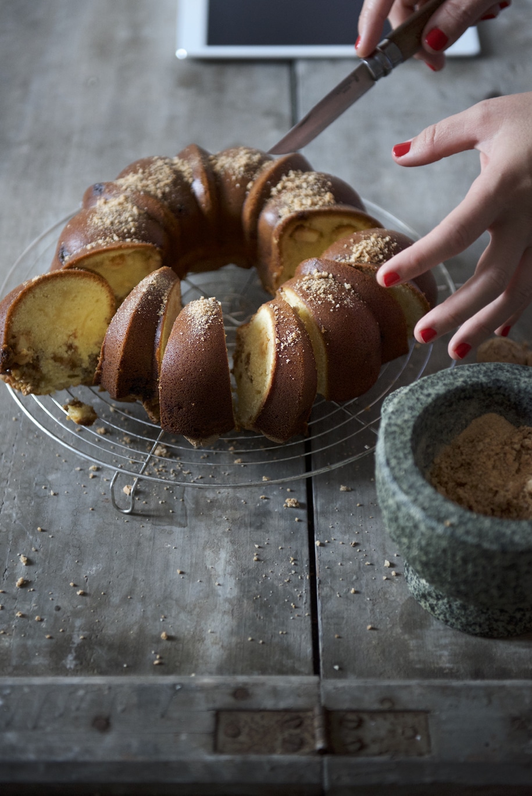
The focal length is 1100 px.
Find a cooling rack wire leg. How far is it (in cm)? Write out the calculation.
Position in the image: (135, 481)
Opposite edges: (115, 508), (161, 429)
Apparent size = sqrt((161 - 115)^2 + (508 - 429)^2) = 91 px
True size: about 5.4 cm
Depth = focal length * true size / apparent size = 1100 * 5.4 / 91 = 65.3 cm
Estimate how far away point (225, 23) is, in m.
0.941
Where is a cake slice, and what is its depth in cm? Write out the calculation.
Position in the image: (140, 341)
Opposite edges: (121, 399), (163, 267)
Apparent size = sqrt((163 - 121)^2 + (399 - 267)^2) = 139 px
True size: about 8.0 cm
Depth = focal length * true size / apparent size = 1100 * 8.0 / 139 = 63.3 cm
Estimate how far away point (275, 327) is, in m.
0.624
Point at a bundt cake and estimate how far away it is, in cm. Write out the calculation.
Position in the image: (209, 216)
Opposite edges: (60, 233), (360, 202)
Apparent size = sqrt((360 - 60)^2 + (233 - 202)^2) = 302 px
True size: about 19.2 cm
Depth = focal length * true size / apparent size = 1100 * 19.2 / 302 = 69.9 cm
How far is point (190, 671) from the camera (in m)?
0.581
